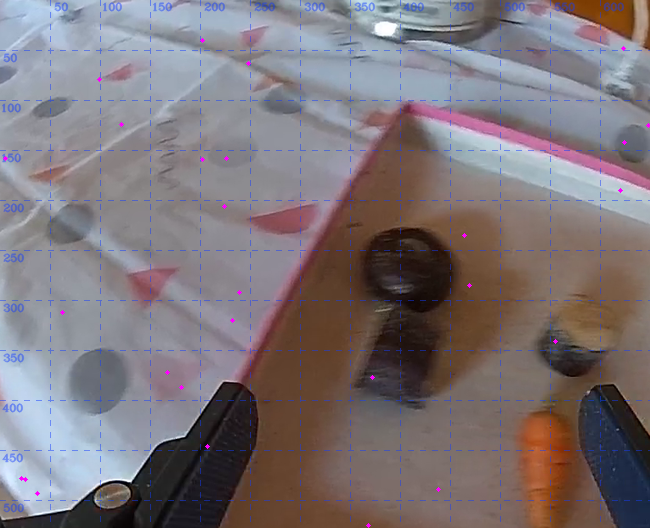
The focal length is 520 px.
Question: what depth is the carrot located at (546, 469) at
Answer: Roughly 17.7cm.

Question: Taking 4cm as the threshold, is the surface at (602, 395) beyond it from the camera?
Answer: Yes.

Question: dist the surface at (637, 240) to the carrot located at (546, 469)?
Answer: Roughly 18.2cm.

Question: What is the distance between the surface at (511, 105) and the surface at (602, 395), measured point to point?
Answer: Roughly 31.6cm.

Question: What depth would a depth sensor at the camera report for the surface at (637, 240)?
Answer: Roughly 28.5cm.

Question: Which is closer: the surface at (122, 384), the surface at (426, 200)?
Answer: The surface at (122, 384).

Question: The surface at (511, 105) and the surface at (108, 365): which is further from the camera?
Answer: The surface at (511, 105).

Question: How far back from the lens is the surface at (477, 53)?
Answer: Roughly 40.6cm.

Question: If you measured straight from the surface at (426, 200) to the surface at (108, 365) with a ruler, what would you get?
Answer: Roughly 19.4cm.

